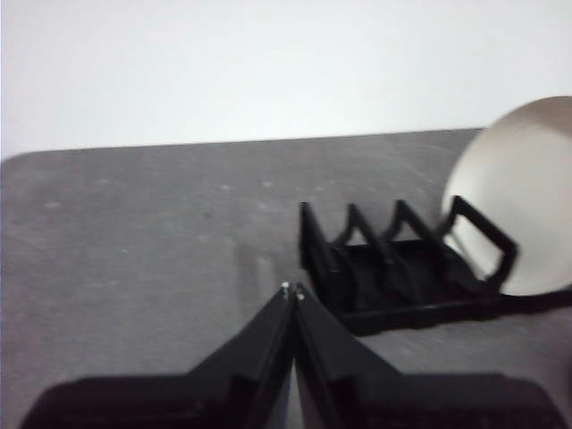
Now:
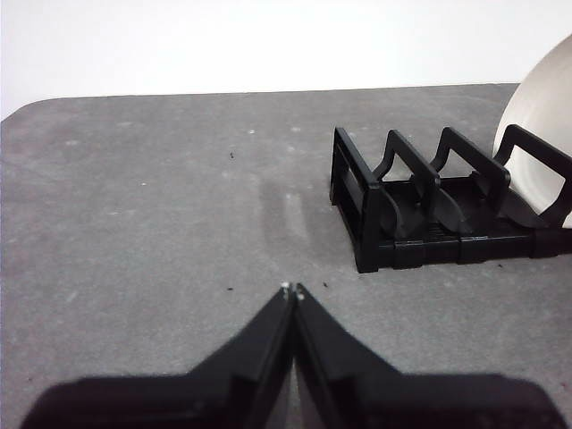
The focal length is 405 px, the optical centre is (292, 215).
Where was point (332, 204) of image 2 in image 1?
[302, 267]
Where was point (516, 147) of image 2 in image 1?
[461, 216]
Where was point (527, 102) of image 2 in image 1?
[470, 171]
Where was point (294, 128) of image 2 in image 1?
[265, 183]
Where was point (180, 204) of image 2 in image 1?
[159, 272]
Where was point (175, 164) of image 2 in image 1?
[154, 227]
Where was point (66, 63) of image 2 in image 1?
[43, 118]
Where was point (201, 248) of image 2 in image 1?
[181, 321]
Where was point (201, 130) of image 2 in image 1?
[178, 186]
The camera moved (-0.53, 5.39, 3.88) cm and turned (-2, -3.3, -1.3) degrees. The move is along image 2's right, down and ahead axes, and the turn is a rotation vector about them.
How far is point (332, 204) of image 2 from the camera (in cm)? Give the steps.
In image 1: (302, 267)
Lens distortion: small
Without the rotation = (302, 267) rotated by (2, 3.3, 1.3) degrees = (324, 253)
Shift in y = 253 - 204 = 49 px
Pixels from centre = 253 - 215 = 38 px
Depth = (focal length * move down - pixels from centre * move ahead) / shift = (405 * 5.39 - 38 * 3.88) / 49 = (2182.95 - 147.44) / 49 = 2035.51 / 49 = 41.5 cm
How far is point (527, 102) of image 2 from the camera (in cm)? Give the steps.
In image 1: (470, 171)
Lens distortion: small
Without the rotation = (470, 171) rotated by (2, 3.3, 1.3) degrees = (501, 160)
Shift in y = 160 - 102 = 58 px
Pixels from centre = 160 - 215 = -55 px
Depth = (focal length * move down - pixels from centre * move ahead) / shift = (405 * 5.39 - (-55) * 3.88) / 58 = (2182.95 - (-213.4)) / 58 = 2396.35 / 58 = 41.3 cm
